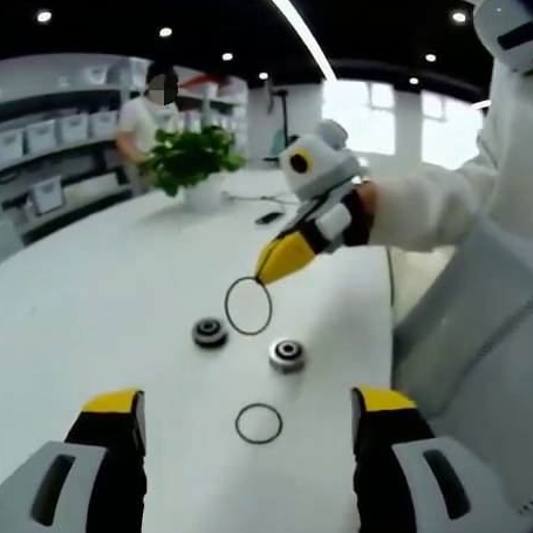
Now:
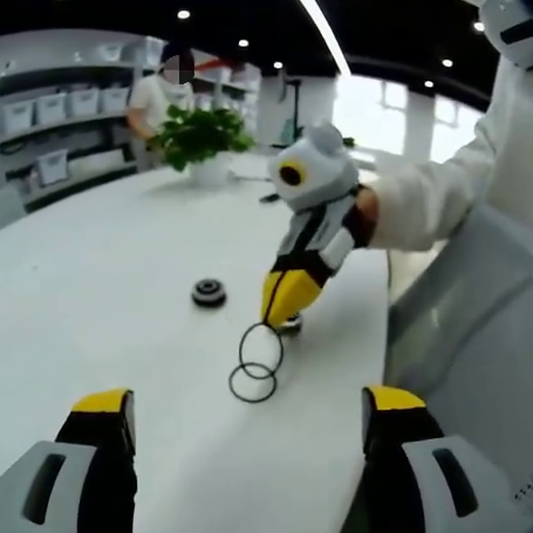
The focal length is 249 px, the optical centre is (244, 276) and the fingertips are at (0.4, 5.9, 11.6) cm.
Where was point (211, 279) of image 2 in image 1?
[211, 318]
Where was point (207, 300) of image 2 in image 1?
[209, 341]
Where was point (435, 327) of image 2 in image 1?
[440, 348]
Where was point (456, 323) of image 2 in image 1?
[461, 346]
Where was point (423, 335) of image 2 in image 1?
[428, 355]
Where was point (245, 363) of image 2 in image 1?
[250, 405]
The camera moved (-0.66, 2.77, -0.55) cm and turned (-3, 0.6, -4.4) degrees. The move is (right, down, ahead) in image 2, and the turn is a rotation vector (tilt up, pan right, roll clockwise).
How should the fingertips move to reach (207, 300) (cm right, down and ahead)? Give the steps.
Match in image 1: (209, 341)
Lens distortion: small
Without the rotation = (209, 341) rotated by (3, -0.6, 4.4) degrees = (202, 324)
Parallax in y = 324 - 300 = 24 px
Pixels from centre = 324 - 276 = 48 px
Depth = (focal length * move down - pixels from centre * move ahead) / parallax = (249 * 2.77 - 48 * (-0.55)) / 24 = (689.73 - (-26.4)) / 24 = 716.13 / 24 = 29.8 cm
Right of the camera = (x - centre x) * depth / focal length = (207 - 244) * 29.8 / 249 = -4.4 cm
Down from the camera = (y - centre y) * depth / focal length = (300 - 276) * 29.8 / 249 = 2.9 cm
From the fingertips = (right, down, depth) - fingertips = (-4.4, 2.9, 29.8) - (0.4, 5.9, 11.6) = (-4.8, -3.0, 18.2) cm
Is that point where the fingertips would close? no
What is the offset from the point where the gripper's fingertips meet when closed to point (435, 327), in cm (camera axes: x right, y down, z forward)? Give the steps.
Match in image 1: (440, 348)
Lens distortion: too large to triangulate
Depth by eye ≈ 21.5 cm
Right of the camera ≈ 21.3 cm
Down from the camera ≈ 5.7 cm
From the fingertips = (right, down, depth) - fingertips = (21.3, 5.7, 21.5) - (0.4, 5.9, 11.6) = (20.9, -0.2, 9.9) cm
Is that point where the fingertips would close? no
